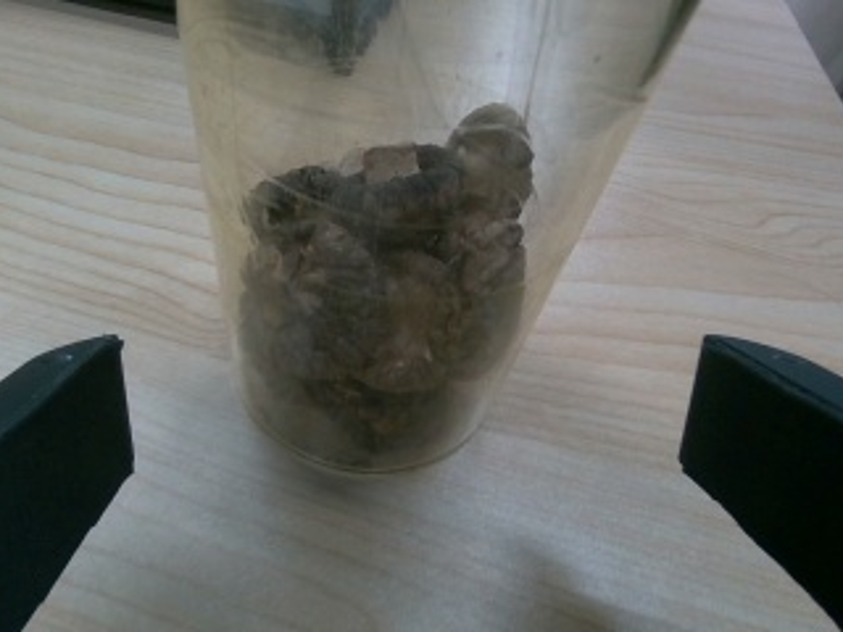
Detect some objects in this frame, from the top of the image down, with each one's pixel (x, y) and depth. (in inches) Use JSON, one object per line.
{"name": "clear plastic cup", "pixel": [399, 190], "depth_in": 3.0}
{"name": "brown dried clump", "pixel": [372, 290], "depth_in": 3.4}

